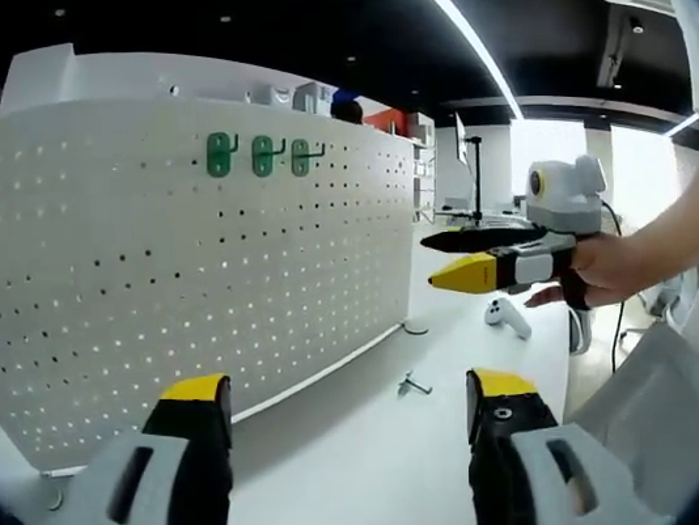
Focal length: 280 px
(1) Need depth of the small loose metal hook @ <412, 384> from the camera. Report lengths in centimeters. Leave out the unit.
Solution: 37.3
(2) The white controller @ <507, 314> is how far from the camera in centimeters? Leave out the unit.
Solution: 50.5
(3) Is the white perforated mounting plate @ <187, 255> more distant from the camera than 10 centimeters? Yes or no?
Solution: Yes
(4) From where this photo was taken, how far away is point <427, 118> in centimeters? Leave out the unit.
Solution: 466.4
